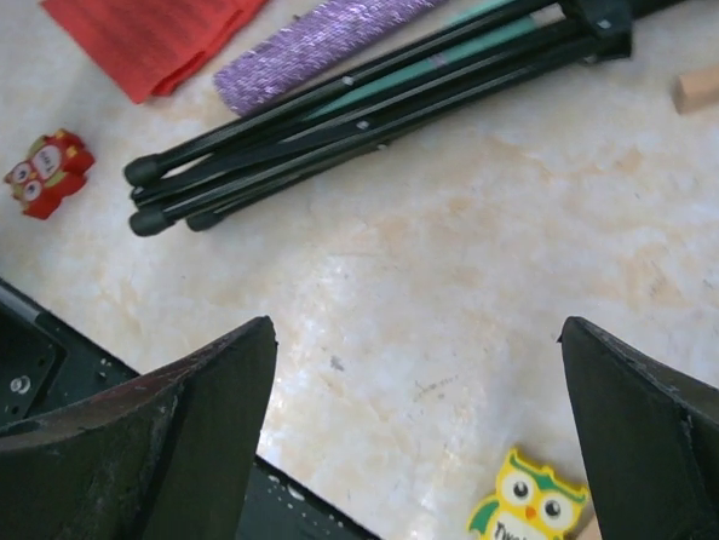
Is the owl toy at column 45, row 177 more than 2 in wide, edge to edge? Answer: yes
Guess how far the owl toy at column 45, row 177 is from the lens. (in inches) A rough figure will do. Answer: 17 in
